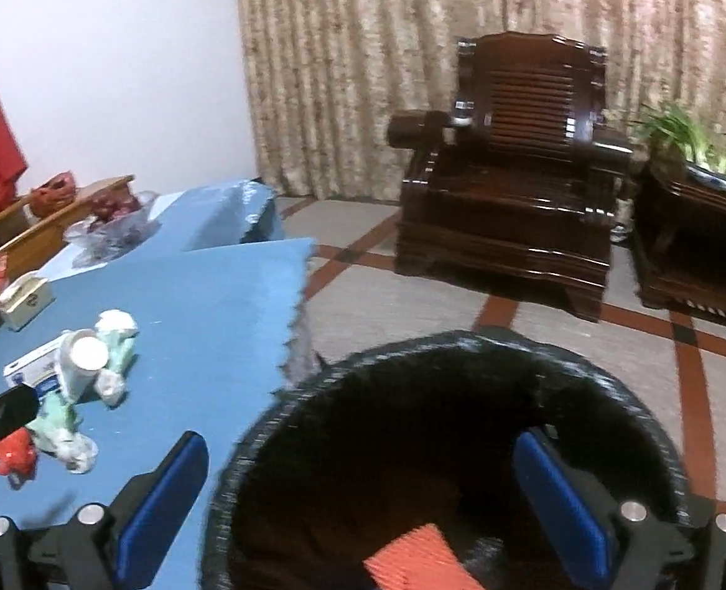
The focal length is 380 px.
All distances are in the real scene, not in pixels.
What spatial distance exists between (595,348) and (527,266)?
1.177 feet

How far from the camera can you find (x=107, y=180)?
1569 millimetres

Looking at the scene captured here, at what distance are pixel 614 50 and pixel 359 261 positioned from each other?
1631mm

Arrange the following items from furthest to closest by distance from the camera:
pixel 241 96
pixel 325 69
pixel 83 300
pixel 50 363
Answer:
1. pixel 241 96
2. pixel 325 69
3. pixel 83 300
4. pixel 50 363

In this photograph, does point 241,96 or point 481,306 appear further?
point 241,96

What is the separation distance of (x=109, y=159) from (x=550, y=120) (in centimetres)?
222.9

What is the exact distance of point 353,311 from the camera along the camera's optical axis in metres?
1.354

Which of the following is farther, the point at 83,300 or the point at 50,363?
the point at 83,300

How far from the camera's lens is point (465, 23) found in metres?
1.546

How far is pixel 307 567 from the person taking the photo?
27.5 centimetres

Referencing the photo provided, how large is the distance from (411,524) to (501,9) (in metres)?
2.051

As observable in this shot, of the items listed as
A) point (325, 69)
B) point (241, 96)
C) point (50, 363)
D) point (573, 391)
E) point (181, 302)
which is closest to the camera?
point (573, 391)

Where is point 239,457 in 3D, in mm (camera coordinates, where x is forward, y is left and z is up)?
(253, 91, -118)

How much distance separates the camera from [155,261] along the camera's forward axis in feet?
2.111

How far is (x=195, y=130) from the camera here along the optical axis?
7.040ft

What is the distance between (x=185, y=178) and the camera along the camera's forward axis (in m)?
2.179

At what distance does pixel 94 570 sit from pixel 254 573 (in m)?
0.217

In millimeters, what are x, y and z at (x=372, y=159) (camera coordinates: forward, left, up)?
(2283, -58, 847)

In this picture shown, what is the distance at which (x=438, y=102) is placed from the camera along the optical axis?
1.909 m

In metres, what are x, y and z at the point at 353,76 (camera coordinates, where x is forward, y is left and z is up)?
(2.045, 0.054, 1.324)

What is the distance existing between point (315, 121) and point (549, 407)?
7.876 feet

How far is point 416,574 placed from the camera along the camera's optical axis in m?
0.340

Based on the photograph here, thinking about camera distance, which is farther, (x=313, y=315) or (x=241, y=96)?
(x=241, y=96)
